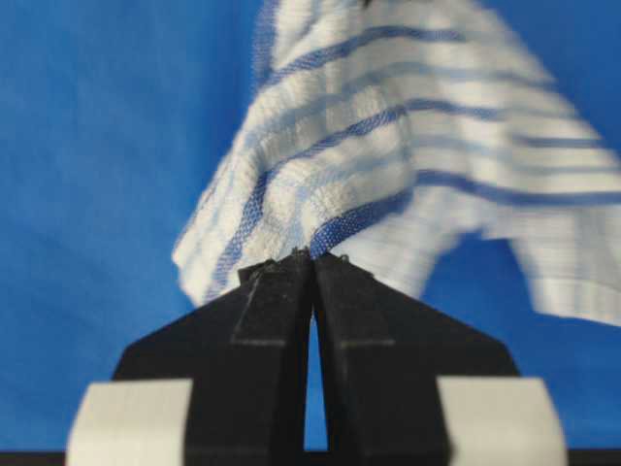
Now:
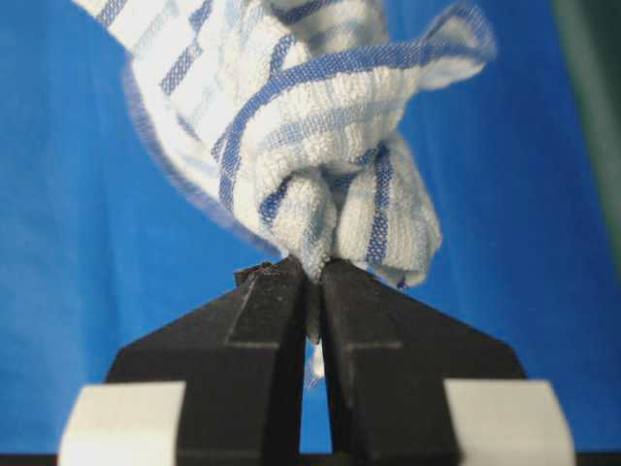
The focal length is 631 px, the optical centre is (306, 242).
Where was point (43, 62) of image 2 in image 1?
out of view
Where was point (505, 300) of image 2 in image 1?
out of view
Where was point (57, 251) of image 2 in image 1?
[158, 136]
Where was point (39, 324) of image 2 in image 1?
[121, 246]
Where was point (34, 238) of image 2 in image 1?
[126, 110]
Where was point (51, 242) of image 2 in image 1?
[151, 120]
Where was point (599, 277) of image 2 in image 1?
out of view
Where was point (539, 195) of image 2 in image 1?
out of view
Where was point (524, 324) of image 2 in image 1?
out of view
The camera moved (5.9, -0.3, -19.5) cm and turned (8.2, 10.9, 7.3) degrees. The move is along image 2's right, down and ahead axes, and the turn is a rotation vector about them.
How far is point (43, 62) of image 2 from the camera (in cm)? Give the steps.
Same point in image 1: out of view, so can't triangulate
Depth by eye ≈ 52.3 cm
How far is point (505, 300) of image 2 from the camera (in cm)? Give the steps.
Same point in image 1: out of view, so can't triangulate
Depth by eye ≈ 53.0 cm
